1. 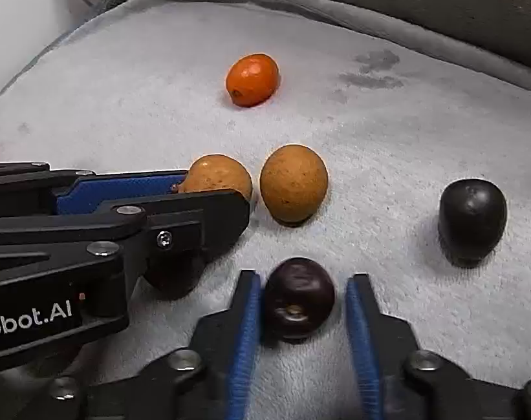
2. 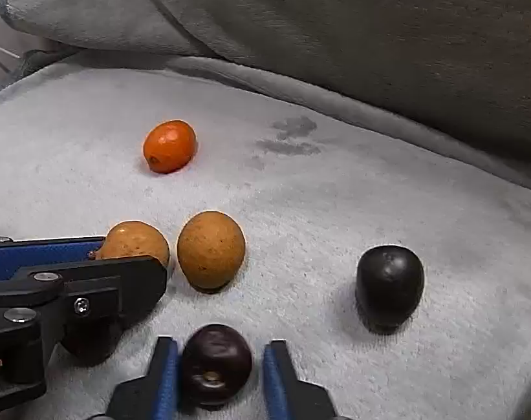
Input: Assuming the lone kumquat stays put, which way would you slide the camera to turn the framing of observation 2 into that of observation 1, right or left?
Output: Left
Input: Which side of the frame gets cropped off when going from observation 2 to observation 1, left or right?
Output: Right
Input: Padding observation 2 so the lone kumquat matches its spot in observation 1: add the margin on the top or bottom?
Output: Bottom
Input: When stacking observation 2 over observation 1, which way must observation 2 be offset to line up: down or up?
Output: Up
